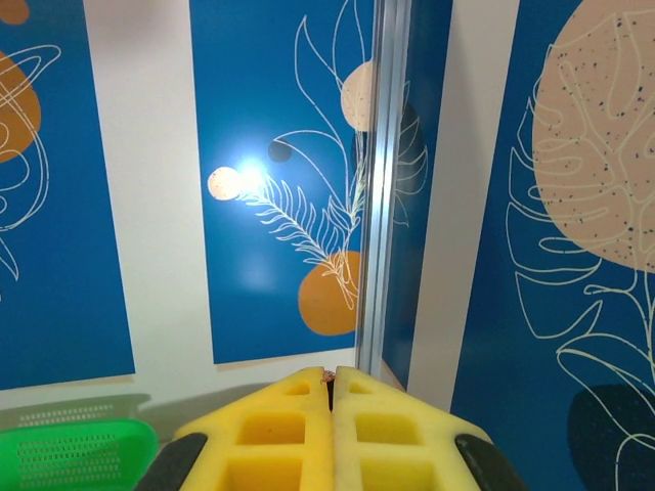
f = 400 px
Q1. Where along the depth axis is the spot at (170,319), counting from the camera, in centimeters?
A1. 63.7 cm, roughly.

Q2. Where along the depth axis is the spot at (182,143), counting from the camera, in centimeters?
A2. 56.1 cm, roughly.

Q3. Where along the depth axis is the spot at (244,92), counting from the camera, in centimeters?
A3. 56.1 cm, roughly.

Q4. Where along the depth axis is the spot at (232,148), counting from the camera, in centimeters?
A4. 58.0 cm, roughly.

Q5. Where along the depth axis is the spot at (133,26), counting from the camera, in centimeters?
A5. 50.4 cm, roughly.

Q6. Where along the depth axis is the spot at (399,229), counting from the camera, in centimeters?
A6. 62.0 cm, roughly.

